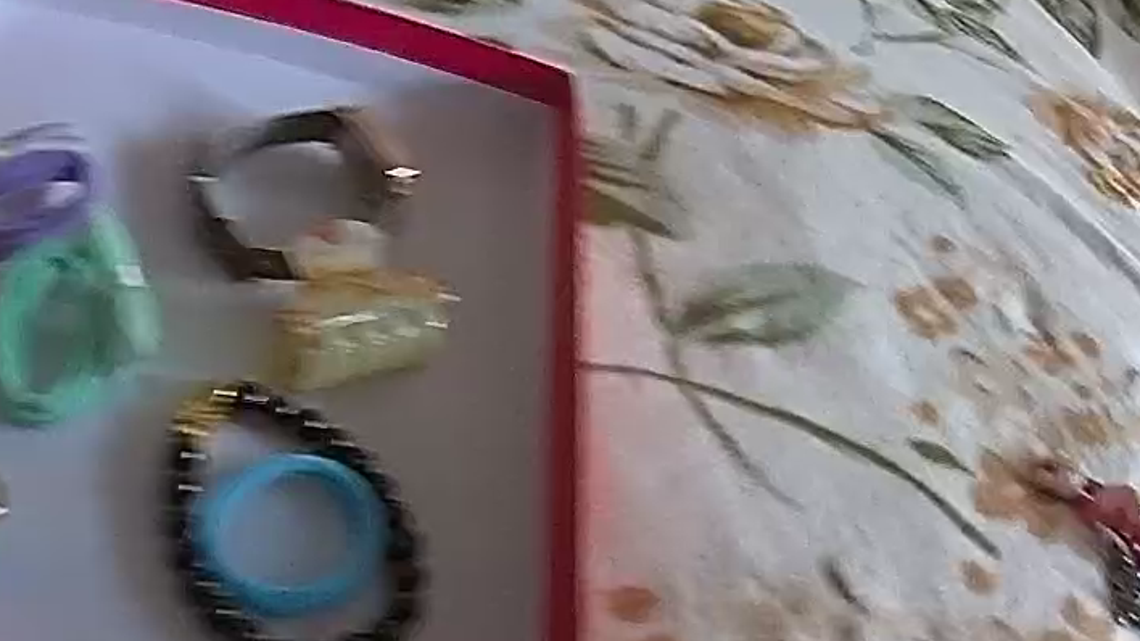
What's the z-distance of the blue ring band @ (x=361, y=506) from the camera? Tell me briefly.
21.8 cm from the camera.

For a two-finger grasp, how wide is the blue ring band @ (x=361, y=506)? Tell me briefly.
It measures about 4.1 cm.

